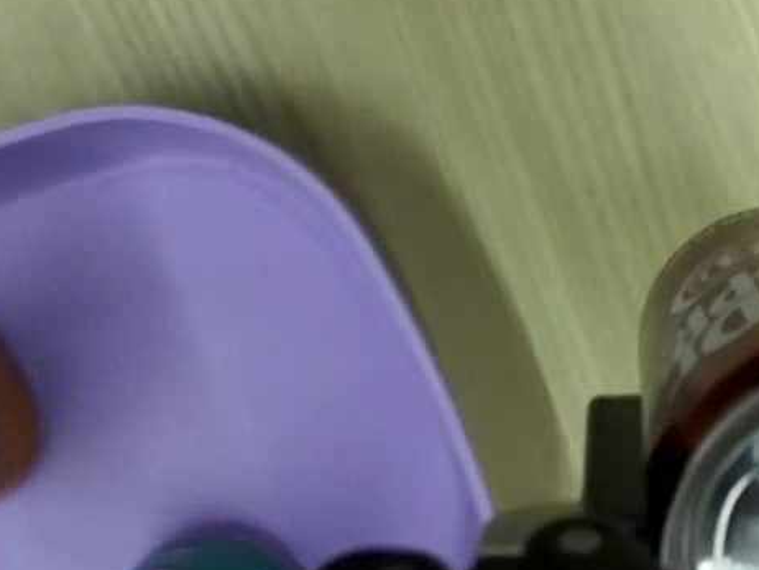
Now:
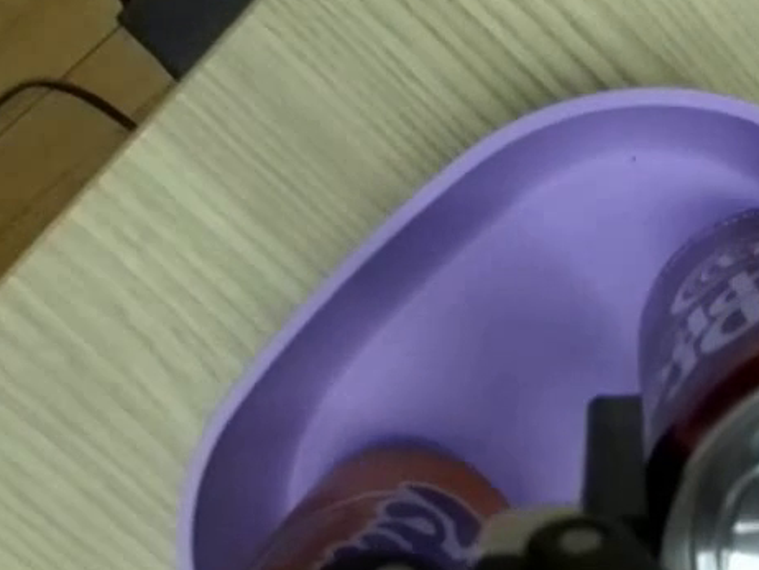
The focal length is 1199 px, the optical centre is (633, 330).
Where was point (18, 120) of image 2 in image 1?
out of view
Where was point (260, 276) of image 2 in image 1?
out of view
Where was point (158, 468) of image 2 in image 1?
out of view
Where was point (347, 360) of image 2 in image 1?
out of view
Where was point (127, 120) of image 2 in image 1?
out of view
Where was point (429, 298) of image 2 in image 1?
[28, 208]
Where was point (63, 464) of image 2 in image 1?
out of view
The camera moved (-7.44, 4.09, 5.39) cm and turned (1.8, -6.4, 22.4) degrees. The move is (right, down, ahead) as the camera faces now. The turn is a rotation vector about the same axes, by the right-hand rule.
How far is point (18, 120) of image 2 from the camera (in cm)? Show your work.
Match in image 1: out of view, so can't triangulate
Estimated depth: about 102.9 cm
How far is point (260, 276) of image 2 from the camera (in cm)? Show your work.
Match in image 1: out of view, so can't triangulate
Estimated depth: about 27.7 cm
